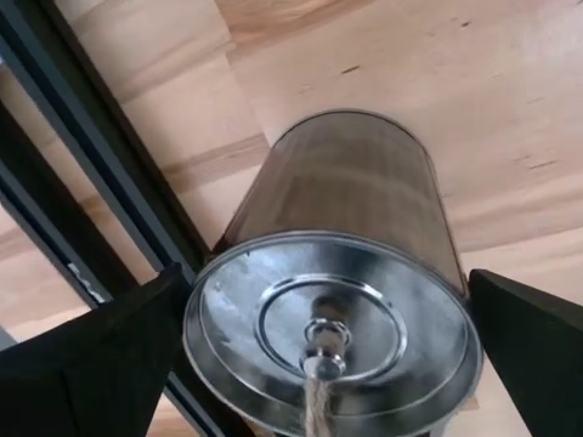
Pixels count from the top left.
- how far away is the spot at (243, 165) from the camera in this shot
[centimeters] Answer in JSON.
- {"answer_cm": 17.5}
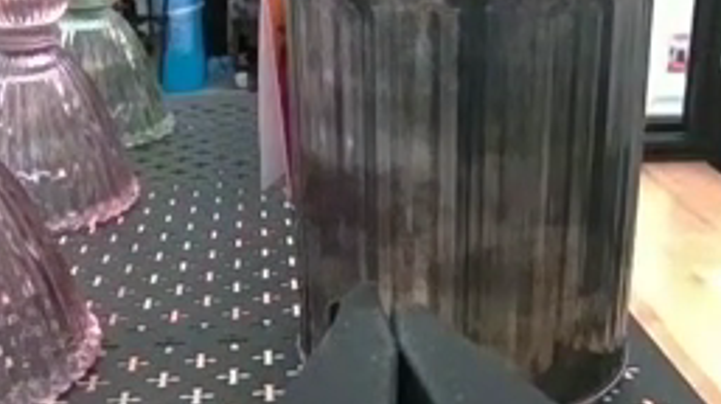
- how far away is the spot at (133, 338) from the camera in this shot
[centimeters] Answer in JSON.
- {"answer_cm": 22.1}
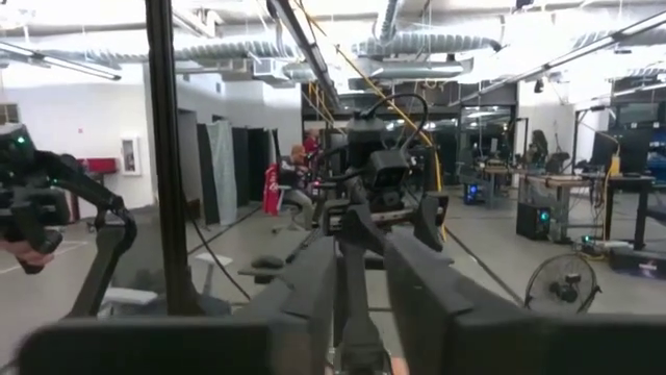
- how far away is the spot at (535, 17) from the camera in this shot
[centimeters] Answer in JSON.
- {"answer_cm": 421.2}
